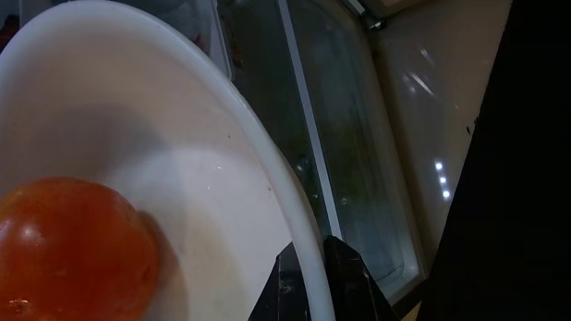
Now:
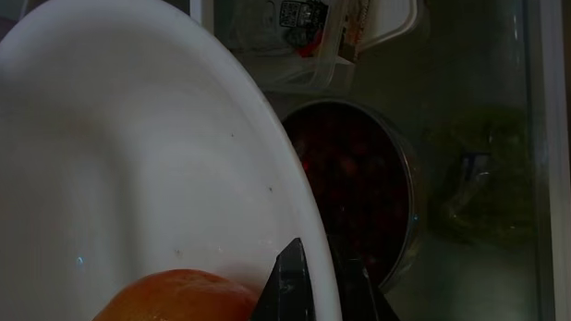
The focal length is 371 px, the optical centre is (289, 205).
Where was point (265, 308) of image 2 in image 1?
on the gripper
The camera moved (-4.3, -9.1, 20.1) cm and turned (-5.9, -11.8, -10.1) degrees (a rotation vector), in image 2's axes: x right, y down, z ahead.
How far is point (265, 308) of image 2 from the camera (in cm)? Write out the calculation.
Match in image 1: it moves with the camera, so can't triangulate
Estimated depth ≈ 7.4 cm
